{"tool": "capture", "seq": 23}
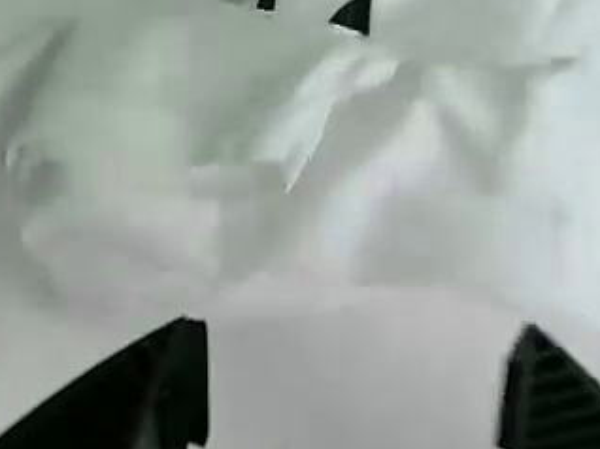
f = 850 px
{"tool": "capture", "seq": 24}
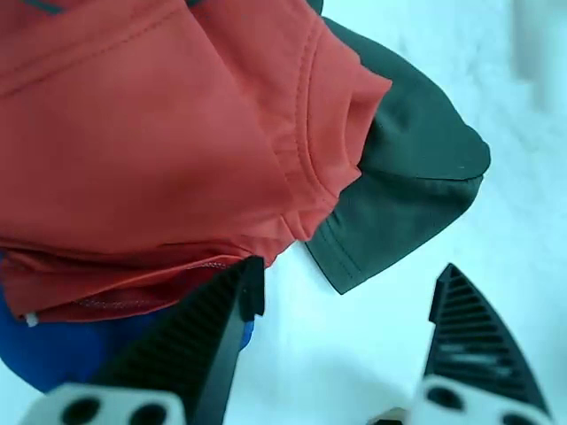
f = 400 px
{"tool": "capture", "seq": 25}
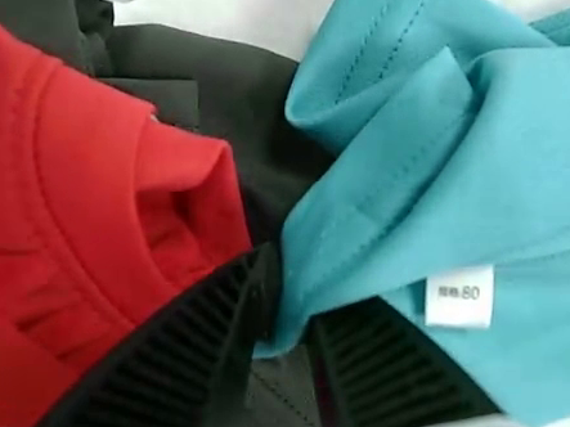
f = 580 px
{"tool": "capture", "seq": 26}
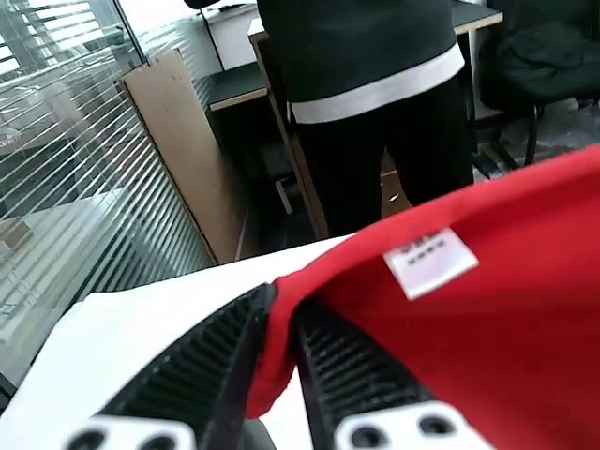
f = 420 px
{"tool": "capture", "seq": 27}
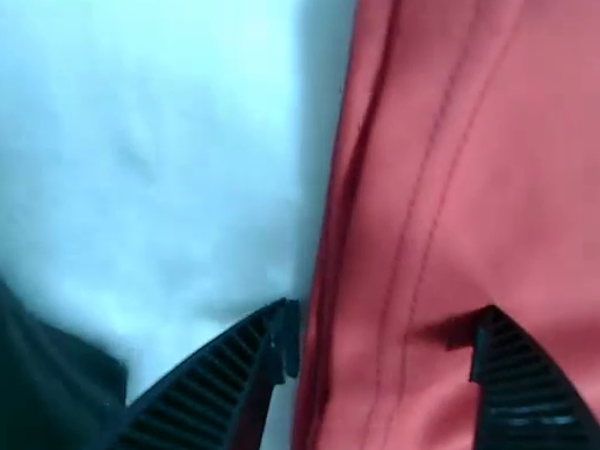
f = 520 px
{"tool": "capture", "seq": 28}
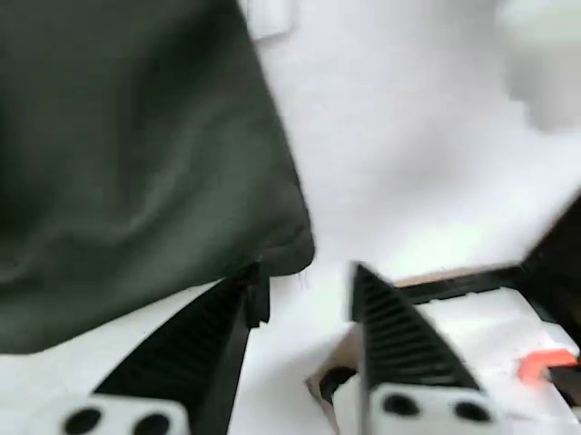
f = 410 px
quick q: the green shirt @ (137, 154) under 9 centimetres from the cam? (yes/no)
No

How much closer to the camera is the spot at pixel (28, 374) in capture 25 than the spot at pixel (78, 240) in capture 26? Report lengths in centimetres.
79.8 centimetres

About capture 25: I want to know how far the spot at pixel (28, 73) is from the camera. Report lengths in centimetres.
10.4 centimetres

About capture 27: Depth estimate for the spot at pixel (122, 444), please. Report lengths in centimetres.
8.5 centimetres

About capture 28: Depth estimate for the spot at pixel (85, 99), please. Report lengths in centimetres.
11.2 centimetres

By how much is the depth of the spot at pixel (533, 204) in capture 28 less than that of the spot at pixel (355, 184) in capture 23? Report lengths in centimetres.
8.9 centimetres

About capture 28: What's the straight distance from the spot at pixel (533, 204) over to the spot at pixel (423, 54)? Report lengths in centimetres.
7.1 centimetres

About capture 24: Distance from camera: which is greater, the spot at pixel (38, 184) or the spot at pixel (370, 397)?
The spot at pixel (370, 397)

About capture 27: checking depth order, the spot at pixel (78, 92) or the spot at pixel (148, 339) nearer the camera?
The spot at pixel (78, 92)

